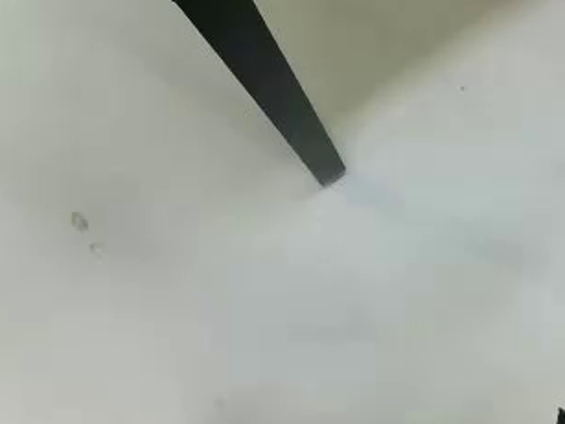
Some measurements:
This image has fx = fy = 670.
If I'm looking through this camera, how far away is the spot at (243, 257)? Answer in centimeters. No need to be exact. 24
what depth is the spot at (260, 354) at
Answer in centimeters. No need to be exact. 24
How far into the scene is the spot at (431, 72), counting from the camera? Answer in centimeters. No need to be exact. 24
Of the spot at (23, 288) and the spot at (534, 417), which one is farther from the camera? spot at (23, 288)
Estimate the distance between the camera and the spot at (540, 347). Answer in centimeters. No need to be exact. 22
